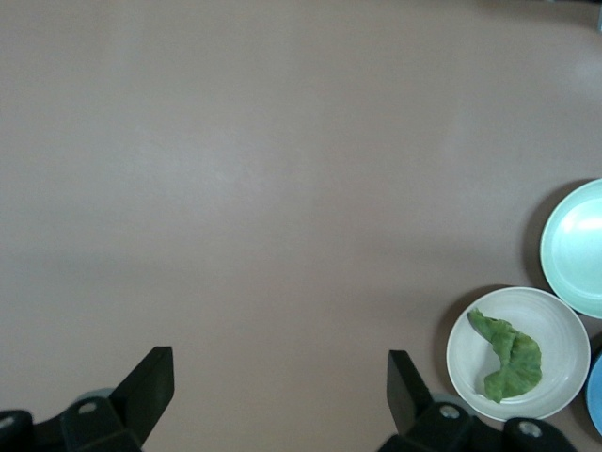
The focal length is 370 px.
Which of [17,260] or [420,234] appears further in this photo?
[17,260]

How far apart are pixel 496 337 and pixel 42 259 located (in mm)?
712

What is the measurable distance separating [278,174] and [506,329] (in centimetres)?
40.3

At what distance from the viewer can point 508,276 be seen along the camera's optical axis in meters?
0.536

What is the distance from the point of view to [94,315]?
1.908ft

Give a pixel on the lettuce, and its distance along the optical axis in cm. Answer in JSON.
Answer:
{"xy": [513, 357], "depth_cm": 52.7}

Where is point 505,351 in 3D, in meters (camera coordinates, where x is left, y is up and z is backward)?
(-0.293, -0.176, -0.525)

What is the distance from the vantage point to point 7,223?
0.581 metres

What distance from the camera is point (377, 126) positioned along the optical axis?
0.536 metres

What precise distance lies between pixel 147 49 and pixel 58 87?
0.502 feet

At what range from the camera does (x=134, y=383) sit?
0.390 ft

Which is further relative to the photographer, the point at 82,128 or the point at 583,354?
the point at 82,128

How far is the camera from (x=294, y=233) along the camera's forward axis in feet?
1.814

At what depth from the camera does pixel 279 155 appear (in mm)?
548

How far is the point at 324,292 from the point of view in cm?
55.5

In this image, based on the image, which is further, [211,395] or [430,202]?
[211,395]

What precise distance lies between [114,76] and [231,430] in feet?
1.915

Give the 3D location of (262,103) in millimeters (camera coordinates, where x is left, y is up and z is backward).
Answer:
(61, 190, -544)

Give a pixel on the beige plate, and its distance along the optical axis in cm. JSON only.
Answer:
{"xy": [555, 314], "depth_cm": 51.9}
